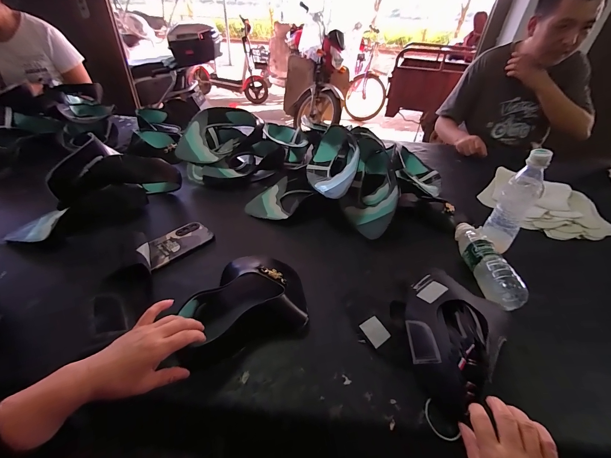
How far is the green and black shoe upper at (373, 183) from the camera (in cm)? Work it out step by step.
Opposite edges: (379, 139), (362, 235)
True span ≈ 23.7 cm
Apparent span = √((379 - 362)² + (235 - 139)²) = 97 px
Focal length ≈ 290 px
Distance from the camera = focal length × true span / apparent span = 290 × 23.7 / 97 = 70.9 cm
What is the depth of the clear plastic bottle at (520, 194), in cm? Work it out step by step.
Opposite edges: (548, 149), (490, 242)
True span ≈ 23.3 cm
Apparent span = √((548 - 490)² + (242 - 149)²) = 110 px
Distance from the camera = focal length × true span / apparent span = 290 × 23.3 / 110 = 61.4 cm
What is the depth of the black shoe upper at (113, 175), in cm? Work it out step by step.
Opposite edges: (46, 180), (182, 180)
True span ≈ 30.7 cm
Apparent span = 182 - 46 = 136 px
Distance from the camera = focal length × true span / apparent span = 290 × 30.7 / 136 = 65.5 cm
